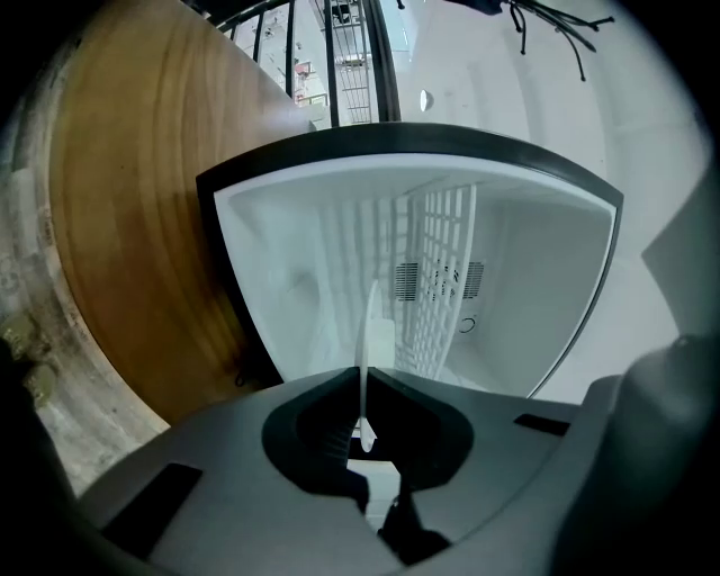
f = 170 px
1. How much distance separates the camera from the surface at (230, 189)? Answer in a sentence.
It's about 0.101 meters away.
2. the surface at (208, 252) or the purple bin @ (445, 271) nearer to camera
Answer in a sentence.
The camera can't see the purple bin from here.
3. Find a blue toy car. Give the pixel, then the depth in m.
I can't answer that: there isn't a blue toy car in the photo.
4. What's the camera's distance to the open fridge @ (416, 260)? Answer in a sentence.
It's roughly 0.323 meters from the lens.
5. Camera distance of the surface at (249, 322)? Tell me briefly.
About 0.152 meters from the camera.
